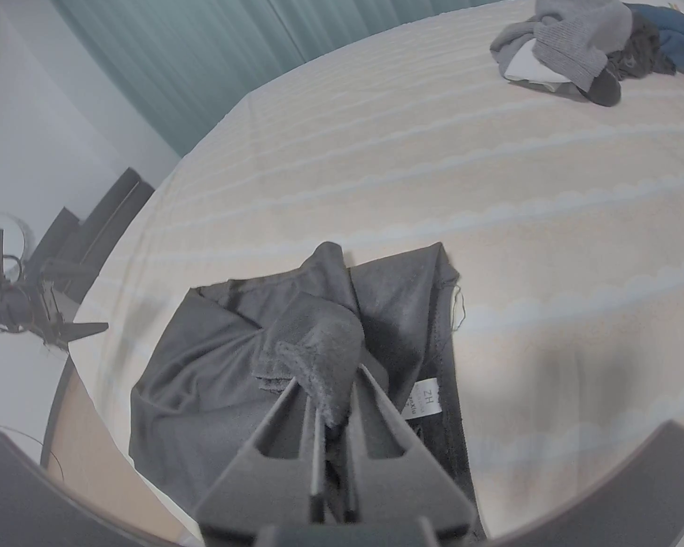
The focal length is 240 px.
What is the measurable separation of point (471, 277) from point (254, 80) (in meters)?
1.798

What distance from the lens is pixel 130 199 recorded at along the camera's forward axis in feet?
5.305

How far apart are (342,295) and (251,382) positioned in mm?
85

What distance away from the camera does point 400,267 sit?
156 millimetres

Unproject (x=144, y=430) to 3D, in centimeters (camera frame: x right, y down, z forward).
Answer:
(-17.4, 15.0, 16.3)

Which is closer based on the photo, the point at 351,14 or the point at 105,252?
the point at 351,14

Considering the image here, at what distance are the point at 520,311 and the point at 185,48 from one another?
2100 millimetres

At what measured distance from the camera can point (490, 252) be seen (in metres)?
0.154

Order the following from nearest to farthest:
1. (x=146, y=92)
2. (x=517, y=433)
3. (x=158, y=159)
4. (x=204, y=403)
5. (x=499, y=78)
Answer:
1. (x=517, y=433)
2. (x=204, y=403)
3. (x=499, y=78)
4. (x=146, y=92)
5. (x=158, y=159)

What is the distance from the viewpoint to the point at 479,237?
0.536ft

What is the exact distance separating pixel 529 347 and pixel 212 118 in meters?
2.217

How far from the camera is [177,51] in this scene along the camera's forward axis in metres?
1.034

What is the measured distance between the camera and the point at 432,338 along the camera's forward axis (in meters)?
0.142

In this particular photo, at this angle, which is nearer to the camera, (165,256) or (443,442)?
(443,442)

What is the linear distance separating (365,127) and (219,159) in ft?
1.418

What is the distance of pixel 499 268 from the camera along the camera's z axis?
0.147m

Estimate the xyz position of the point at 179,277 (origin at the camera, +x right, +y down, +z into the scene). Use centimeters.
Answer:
(-24.0, 1.1, 31.8)

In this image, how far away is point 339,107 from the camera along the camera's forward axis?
38.8 cm

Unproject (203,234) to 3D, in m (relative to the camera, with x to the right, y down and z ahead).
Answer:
(-0.220, -0.058, 0.350)

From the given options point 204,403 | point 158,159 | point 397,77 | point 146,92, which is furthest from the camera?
point 158,159

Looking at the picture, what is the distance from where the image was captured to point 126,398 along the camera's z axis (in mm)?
228

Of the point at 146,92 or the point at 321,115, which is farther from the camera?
the point at 146,92

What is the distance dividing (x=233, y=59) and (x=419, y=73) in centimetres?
151.9
